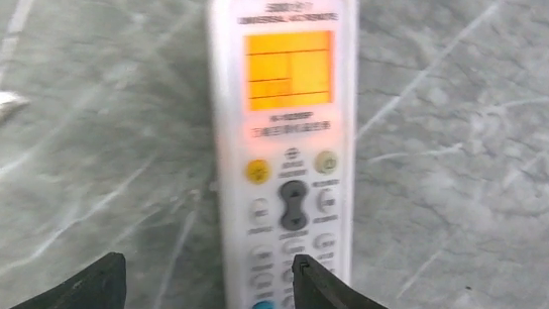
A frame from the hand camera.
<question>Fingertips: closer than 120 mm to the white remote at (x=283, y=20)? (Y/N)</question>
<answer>Y</answer>
